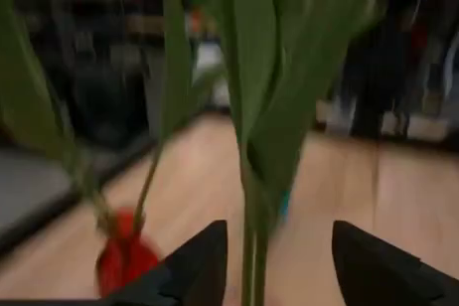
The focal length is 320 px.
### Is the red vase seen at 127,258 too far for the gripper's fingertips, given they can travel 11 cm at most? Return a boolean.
True

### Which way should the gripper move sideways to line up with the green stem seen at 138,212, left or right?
Left.

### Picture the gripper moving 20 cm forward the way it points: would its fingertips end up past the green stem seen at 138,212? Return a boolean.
True

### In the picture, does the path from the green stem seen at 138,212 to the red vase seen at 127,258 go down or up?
Down.

